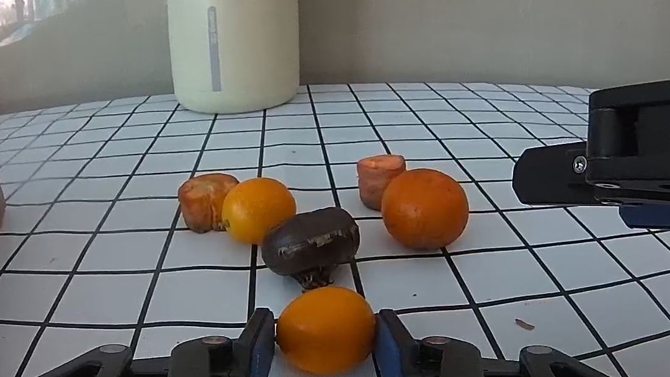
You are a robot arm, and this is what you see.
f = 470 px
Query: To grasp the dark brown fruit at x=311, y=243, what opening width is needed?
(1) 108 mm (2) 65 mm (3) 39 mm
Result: (3)
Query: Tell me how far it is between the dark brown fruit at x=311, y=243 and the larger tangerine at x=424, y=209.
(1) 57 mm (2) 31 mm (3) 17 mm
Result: (1)
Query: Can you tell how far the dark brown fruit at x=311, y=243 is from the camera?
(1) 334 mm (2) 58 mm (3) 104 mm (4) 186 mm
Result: (4)
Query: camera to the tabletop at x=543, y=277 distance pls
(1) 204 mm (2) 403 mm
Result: (1)
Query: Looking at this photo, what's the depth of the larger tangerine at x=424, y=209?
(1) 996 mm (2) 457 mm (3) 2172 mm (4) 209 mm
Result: (4)
